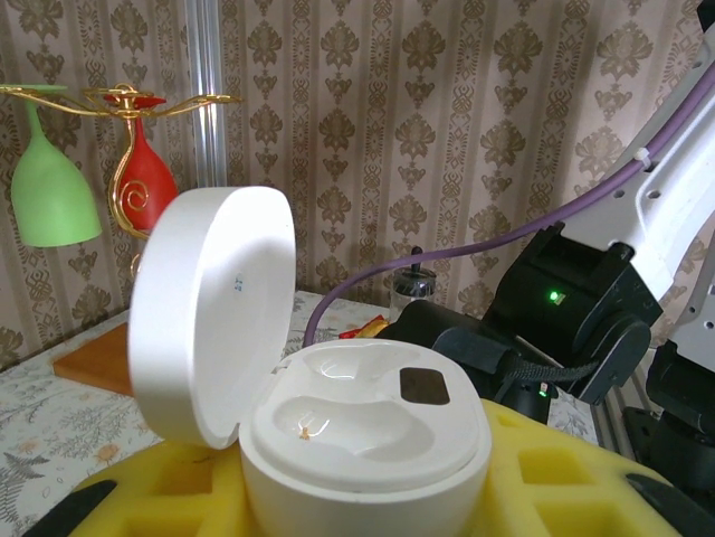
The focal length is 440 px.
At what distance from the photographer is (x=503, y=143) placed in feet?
2.24

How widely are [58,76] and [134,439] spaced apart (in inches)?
18.67

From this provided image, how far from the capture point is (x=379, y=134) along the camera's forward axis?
74.3 centimetres

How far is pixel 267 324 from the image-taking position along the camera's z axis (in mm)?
89

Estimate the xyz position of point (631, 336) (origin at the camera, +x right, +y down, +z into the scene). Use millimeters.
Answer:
(144, 36, 230)

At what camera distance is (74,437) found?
0.45 metres

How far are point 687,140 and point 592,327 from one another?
121 mm

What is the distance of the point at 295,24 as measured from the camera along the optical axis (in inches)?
28.76

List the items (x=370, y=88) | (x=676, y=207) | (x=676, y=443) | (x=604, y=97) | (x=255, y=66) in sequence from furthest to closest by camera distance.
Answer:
(x=255, y=66)
(x=370, y=88)
(x=604, y=97)
(x=676, y=443)
(x=676, y=207)

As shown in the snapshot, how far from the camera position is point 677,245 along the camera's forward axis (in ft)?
0.83

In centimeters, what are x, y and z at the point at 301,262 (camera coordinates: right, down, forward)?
(-12.1, -1.4, 87.7)

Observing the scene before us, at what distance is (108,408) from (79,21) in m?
0.51

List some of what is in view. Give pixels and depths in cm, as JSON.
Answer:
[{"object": "charging case", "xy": [363, 420], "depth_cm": 6.3}]

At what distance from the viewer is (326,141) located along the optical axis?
2.554 feet

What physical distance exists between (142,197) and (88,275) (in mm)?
245

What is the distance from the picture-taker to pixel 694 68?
0.877 ft

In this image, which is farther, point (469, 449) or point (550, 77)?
point (550, 77)

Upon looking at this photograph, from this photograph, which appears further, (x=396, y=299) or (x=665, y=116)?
(x=396, y=299)
